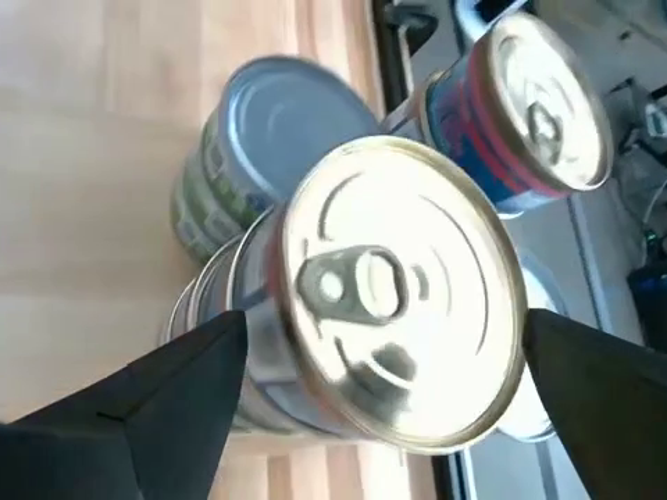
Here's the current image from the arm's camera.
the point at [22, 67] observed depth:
28.8 cm
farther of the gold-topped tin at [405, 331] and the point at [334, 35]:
the point at [334, 35]
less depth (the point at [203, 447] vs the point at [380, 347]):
the point at [203, 447]
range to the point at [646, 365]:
7.3 cm
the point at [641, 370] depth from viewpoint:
7.2 cm
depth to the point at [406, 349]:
11.4 cm
